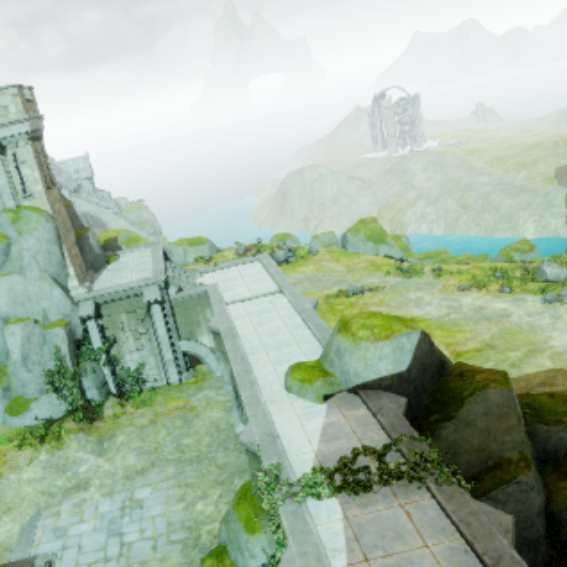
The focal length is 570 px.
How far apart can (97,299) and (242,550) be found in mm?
16291

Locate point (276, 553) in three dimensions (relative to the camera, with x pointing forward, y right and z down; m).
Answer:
(15.94, -0.32, 7.38)

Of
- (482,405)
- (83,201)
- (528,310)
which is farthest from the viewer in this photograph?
(83,201)

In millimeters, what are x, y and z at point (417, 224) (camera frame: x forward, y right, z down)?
(75588, 16061, -7428)

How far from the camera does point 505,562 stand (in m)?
12.0

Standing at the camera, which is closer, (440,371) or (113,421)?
(440,371)

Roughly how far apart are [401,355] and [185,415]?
43.9ft

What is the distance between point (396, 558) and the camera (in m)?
12.6

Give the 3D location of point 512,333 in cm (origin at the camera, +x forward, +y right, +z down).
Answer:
(3111, 1109, 249)

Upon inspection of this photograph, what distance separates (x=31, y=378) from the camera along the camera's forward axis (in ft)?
87.6

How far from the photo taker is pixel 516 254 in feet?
134

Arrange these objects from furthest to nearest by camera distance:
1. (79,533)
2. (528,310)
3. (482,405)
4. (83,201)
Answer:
1. (83,201)
2. (528,310)
3. (79,533)
4. (482,405)

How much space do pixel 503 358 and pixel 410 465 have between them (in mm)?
15712

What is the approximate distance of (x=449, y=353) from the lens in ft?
98.8

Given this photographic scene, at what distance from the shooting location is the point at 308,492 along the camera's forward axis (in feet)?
47.3

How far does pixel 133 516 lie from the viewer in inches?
858

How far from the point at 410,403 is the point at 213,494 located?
8846 mm

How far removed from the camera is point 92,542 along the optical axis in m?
20.7

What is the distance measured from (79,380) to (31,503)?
6895 millimetres

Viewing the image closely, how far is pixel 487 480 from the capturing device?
17.5m

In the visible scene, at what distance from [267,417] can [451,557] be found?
6.74 m

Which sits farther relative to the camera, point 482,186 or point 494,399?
point 482,186

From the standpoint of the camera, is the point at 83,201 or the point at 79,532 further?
the point at 83,201
